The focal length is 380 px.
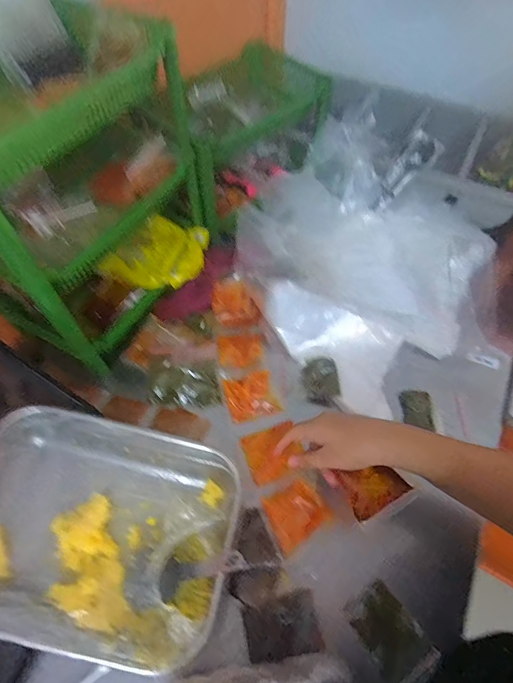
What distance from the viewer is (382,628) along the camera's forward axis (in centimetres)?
41.0

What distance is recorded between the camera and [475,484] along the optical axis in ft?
1.239

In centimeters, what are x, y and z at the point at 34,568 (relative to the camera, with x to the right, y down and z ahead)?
(-23.3, 23.9, 40.0)

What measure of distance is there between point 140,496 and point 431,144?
0.727 metres

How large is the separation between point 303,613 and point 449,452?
23.5 centimetres

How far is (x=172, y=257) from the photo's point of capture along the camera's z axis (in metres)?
0.593

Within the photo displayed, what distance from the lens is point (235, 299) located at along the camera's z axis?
603 mm

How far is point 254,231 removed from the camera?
0.540m

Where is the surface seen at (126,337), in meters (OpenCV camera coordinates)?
(-0.198, -0.007, 0.580)

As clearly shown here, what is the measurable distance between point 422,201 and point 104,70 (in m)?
0.572

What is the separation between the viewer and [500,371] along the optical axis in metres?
0.582

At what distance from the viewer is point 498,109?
87.8cm

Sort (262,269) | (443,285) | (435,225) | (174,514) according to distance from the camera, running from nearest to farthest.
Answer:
(174,514) → (262,269) → (443,285) → (435,225)

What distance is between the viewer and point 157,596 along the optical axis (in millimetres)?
370

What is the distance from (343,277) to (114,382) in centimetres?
38.0

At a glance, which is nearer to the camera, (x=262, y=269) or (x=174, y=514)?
(x=174, y=514)

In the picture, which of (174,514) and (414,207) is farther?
(414,207)

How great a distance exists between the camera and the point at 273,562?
43.4 cm

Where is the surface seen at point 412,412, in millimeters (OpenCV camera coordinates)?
(220, 100, 539)

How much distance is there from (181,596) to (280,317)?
1.215 feet

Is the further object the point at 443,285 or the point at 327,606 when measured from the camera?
the point at 443,285

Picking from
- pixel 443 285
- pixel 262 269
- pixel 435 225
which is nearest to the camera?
pixel 262 269

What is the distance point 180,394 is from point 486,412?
0.444m
